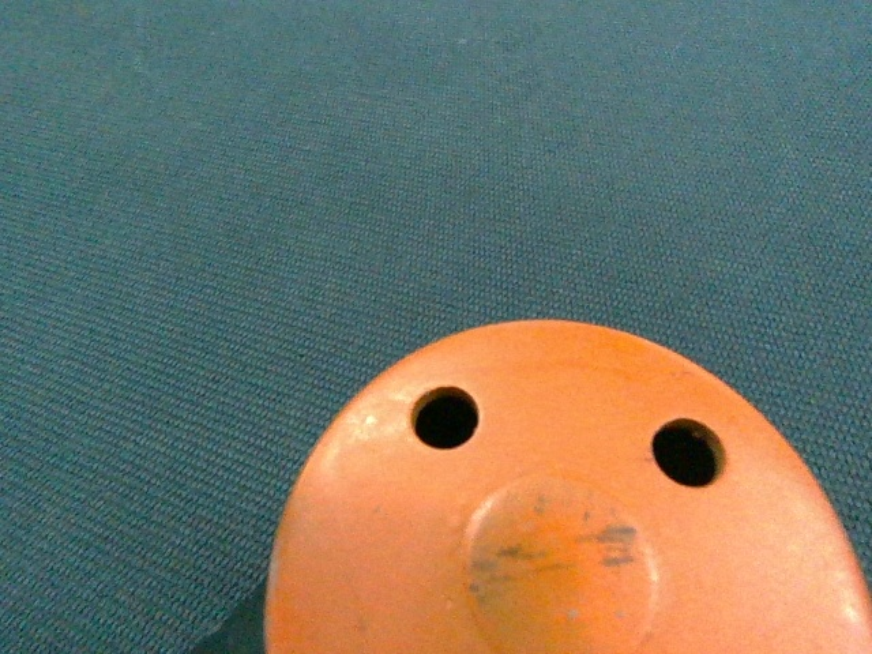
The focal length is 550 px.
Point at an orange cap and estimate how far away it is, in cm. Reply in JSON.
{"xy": [574, 506], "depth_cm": 6.6}
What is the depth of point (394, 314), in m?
0.16
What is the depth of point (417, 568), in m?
0.07
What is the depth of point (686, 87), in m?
0.21
